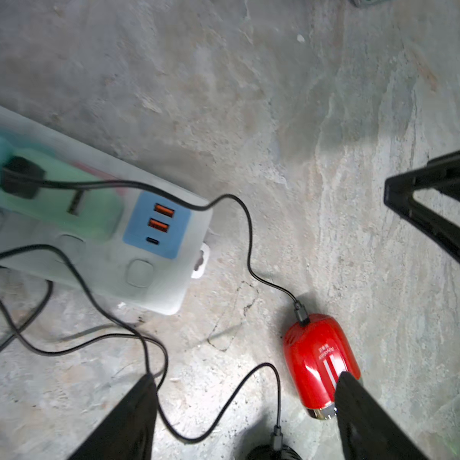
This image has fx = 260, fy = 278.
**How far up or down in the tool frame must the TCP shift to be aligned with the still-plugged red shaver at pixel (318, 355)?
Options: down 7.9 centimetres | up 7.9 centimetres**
down 7.9 centimetres

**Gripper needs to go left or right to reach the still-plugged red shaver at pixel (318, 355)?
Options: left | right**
right

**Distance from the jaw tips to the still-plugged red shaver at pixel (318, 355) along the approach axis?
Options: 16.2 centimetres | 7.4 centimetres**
7.4 centimetres

